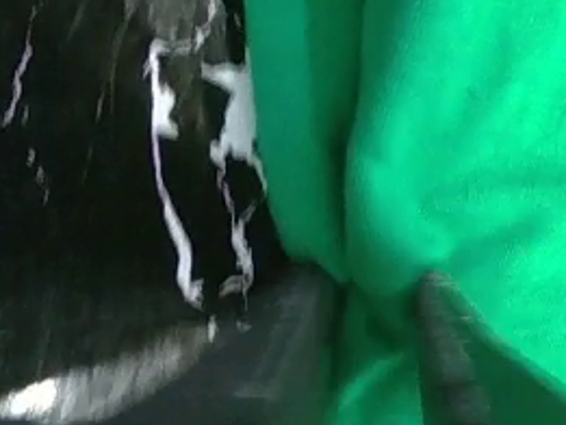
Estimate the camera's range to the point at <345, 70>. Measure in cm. 12.6cm
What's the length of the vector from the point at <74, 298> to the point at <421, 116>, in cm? 6.0cm
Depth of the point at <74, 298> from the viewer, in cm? 13.5cm
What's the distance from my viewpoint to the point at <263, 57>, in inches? 5.0in
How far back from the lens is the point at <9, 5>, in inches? 4.5in
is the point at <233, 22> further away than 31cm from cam No
